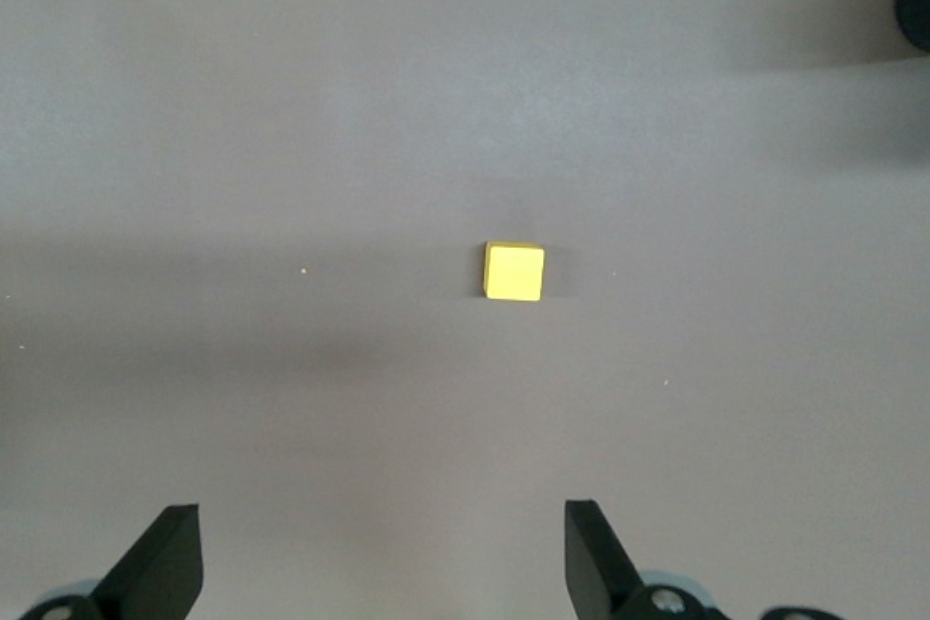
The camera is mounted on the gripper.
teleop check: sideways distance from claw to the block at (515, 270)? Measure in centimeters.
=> 9.9 centimeters to the right
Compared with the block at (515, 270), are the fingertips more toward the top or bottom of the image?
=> bottom
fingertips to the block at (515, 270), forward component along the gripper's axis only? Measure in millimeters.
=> 415 millimeters
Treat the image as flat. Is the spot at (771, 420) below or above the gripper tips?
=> above
